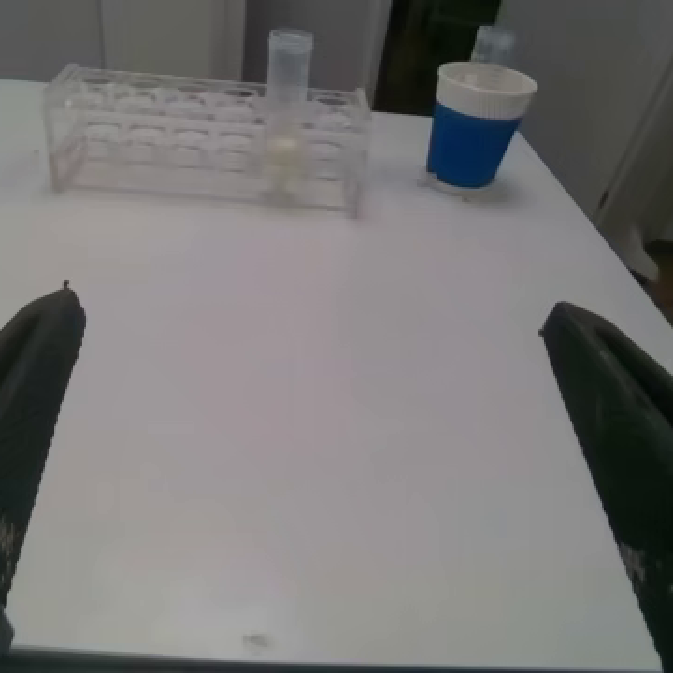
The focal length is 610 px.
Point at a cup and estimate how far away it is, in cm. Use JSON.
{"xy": [485, 92], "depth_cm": 45.4}
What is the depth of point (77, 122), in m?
0.454
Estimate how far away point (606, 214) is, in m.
1.588
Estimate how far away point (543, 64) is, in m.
1.427
